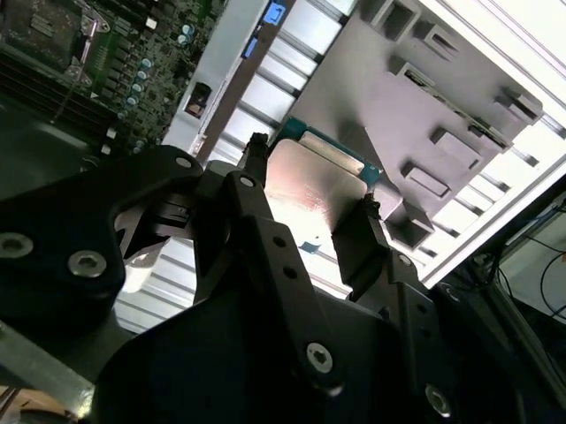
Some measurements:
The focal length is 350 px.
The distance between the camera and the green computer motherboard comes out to 0.324 m.
